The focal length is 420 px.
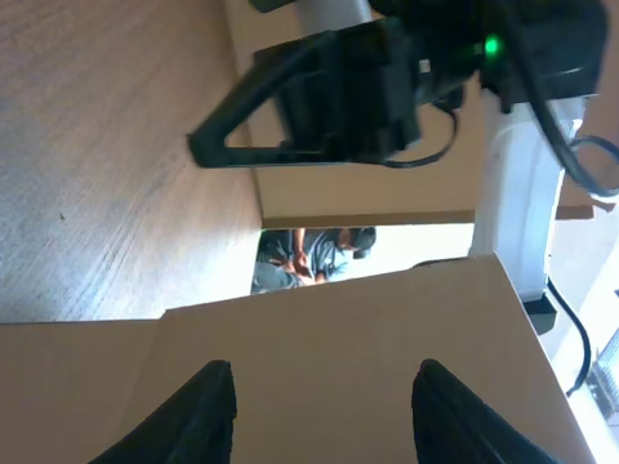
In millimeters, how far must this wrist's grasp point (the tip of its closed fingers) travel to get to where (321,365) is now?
40

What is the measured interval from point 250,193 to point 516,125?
2.000ft

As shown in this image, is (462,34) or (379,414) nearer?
(379,414)

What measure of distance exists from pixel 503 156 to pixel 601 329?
3738 mm

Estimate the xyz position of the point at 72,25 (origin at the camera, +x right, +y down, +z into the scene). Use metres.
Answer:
(-0.159, -0.139, 0.288)

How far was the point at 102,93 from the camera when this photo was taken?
1.049 ft

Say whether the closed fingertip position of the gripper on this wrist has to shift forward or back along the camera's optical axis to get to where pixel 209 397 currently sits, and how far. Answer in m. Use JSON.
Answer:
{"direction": "back", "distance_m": 0.018}

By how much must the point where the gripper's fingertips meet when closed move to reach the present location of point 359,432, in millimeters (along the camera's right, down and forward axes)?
(10, 22, 20)

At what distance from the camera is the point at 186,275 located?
47.1 cm

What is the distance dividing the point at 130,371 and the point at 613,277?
3733 mm

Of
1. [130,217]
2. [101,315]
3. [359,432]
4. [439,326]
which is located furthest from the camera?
[130,217]

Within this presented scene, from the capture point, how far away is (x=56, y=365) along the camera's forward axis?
0.549 ft

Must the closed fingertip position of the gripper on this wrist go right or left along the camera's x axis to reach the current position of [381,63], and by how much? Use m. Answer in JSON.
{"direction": "right", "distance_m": 0.031}

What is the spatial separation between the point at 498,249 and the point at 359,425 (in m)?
0.27

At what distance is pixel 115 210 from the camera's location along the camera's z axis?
33.1cm

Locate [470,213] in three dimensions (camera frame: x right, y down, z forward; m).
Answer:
(0.384, -0.044, 0.982)

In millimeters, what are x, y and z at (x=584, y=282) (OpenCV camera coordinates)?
(2185, 406, 3189)

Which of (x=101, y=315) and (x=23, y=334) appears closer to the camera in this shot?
(x=23, y=334)

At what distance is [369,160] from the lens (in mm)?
221

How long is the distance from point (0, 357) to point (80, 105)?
18.4cm

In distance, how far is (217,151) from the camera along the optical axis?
0.654 feet

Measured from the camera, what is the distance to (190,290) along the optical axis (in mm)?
483

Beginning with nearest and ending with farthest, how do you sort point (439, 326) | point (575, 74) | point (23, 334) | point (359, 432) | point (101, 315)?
point (359, 432)
point (439, 326)
point (23, 334)
point (575, 74)
point (101, 315)

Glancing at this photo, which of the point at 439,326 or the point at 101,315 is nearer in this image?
the point at 439,326

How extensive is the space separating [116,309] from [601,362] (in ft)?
13.12

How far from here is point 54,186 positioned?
0.866 ft

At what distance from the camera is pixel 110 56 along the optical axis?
332 mm
